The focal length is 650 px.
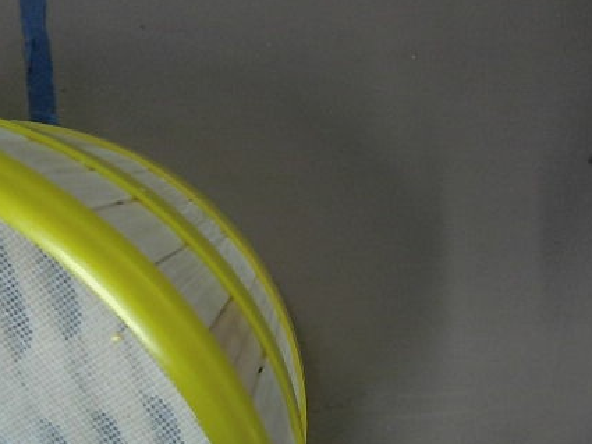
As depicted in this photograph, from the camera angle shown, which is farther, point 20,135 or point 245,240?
point 245,240

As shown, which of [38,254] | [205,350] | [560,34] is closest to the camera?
[205,350]

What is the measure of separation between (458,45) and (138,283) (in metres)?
0.162

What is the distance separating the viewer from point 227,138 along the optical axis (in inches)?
9.43

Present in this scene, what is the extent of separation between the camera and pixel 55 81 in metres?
0.239

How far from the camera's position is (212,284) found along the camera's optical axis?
14.6cm

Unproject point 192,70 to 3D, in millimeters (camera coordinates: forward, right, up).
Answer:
(238, -37, 55)

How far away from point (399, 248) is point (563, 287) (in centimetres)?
6.3

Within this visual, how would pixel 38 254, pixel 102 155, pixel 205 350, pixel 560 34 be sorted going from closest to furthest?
pixel 205 350 < pixel 38 254 < pixel 102 155 < pixel 560 34

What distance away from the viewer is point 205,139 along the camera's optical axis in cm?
24.0

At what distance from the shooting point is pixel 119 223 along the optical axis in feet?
0.424

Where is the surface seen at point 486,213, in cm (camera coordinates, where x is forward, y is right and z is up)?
(24.0, 7.0, 0.3)

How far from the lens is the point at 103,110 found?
23.9 cm

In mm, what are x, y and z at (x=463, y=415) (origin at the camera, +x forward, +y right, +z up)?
(247, 65, -75)

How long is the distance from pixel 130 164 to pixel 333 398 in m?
0.116

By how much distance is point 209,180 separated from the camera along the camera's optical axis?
9.48 inches

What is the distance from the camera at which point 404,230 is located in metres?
0.241

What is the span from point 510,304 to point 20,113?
0.641 ft

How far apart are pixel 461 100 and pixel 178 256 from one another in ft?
0.450

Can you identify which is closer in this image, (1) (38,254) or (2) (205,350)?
(2) (205,350)

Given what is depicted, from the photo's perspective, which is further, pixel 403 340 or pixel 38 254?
pixel 403 340

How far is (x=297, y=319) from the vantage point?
0.803ft

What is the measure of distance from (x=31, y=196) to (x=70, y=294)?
0.140 ft
